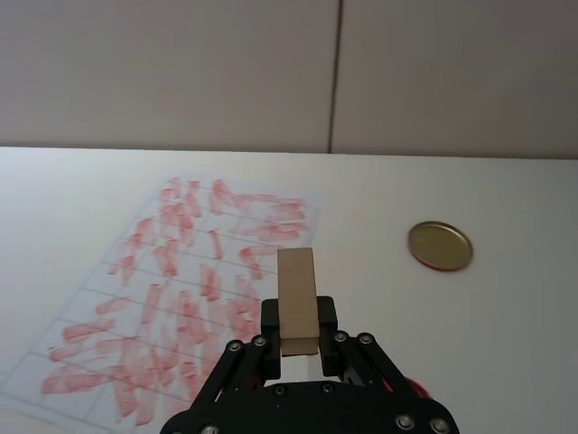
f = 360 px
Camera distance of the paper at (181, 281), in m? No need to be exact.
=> 0.35
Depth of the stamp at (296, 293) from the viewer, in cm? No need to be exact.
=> 17
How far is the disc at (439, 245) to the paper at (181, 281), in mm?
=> 269
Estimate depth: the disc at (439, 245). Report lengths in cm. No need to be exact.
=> 38
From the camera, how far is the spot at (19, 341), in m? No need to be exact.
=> 0.31
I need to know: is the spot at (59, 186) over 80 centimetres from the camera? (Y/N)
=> N
